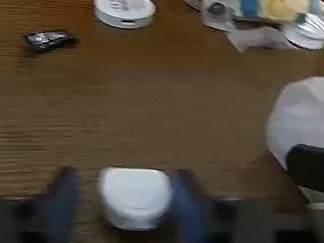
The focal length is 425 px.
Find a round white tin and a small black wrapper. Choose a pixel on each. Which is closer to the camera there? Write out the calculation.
Round white tin: at (124, 7), depth ≈ 28.1 cm
Small black wrapper: at (48, 38), depth ≈ 24.5 cm
Comparison: 24.5 < 28.1
Closer: small black wrapper
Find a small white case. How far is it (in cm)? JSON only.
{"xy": [136, 196], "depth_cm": 14.8}
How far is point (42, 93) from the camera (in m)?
0.216
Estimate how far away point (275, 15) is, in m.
0.284
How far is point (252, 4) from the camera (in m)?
0.290
